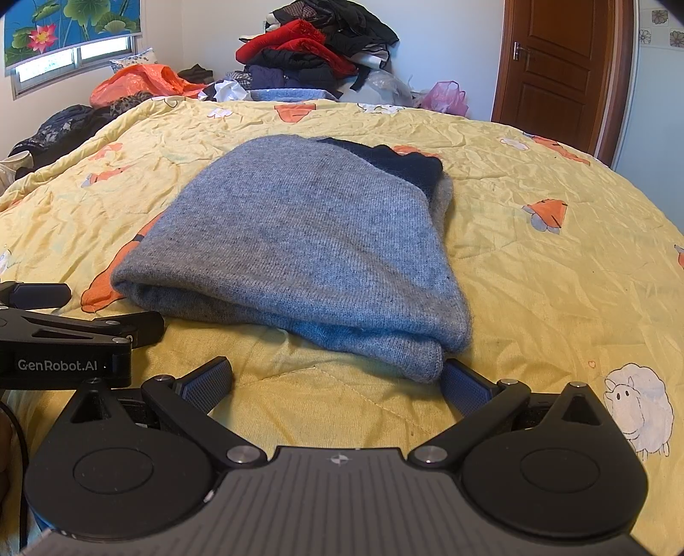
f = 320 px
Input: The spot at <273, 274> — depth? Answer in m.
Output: approx. 0.162 metres
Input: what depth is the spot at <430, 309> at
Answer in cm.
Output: approx. 14.3 centimetres
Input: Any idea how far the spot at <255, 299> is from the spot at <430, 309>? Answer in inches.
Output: approx. 3.3 inches
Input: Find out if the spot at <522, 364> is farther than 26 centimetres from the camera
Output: no
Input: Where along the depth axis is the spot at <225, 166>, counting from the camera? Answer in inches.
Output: approx. 9.0 inches
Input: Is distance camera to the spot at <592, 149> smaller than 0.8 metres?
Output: no
